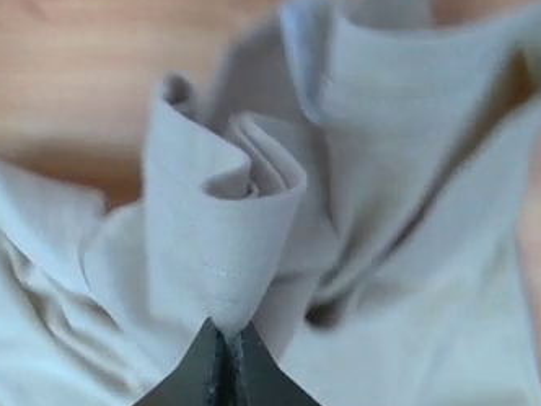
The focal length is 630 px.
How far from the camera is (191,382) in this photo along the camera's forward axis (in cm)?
10.2

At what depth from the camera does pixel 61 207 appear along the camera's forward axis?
307 mm

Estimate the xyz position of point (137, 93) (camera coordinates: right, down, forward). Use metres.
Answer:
(-0.068, -0.055, 0.322)

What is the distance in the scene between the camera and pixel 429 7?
0.290 metres

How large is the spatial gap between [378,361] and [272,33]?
159mm

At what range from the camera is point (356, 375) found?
11.98 inches

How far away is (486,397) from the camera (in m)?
0.307

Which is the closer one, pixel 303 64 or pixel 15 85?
pixel 303 64

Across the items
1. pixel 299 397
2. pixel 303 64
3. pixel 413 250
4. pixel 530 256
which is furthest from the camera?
pixel 530 256

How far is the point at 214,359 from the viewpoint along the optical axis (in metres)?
0.114

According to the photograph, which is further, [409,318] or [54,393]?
[54,393]

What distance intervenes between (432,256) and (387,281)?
0.023m

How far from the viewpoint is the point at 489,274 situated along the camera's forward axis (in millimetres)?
298

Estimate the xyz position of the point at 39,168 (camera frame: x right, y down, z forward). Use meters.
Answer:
(-0.125, -0.018, 0.338)

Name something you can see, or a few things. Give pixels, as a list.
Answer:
- beige t-shirt [227,211]

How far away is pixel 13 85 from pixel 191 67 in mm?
99

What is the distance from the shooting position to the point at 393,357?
303 millimetres

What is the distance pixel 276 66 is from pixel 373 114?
46 mm
